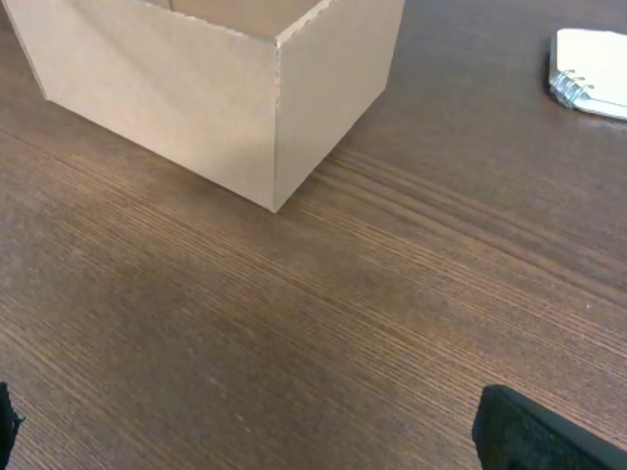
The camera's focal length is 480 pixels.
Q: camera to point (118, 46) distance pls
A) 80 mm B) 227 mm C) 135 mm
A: B)
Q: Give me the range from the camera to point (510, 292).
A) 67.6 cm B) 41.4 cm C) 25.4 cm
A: C)
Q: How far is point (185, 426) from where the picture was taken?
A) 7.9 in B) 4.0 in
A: A)
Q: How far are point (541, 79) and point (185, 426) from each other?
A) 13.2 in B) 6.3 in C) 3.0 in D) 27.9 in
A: A)
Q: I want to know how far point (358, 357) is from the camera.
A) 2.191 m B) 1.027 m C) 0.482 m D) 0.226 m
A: D)
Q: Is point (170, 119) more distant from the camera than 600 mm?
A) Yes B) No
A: B)
